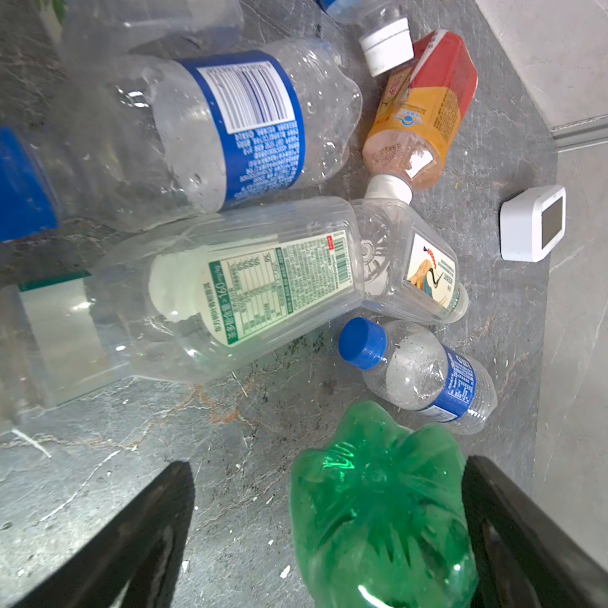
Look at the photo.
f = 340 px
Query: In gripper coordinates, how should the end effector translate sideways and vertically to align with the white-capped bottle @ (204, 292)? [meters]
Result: Left by 0.042 m / up by 0.034 m.
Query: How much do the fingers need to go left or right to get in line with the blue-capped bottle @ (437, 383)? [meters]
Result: Right by 0.078 m.
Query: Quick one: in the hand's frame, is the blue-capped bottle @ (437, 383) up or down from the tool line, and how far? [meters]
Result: Down by 0.075 m.
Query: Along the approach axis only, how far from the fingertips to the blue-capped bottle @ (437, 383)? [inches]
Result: 4.9 in.
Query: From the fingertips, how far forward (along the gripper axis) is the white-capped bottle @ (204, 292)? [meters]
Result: 0.044 m.
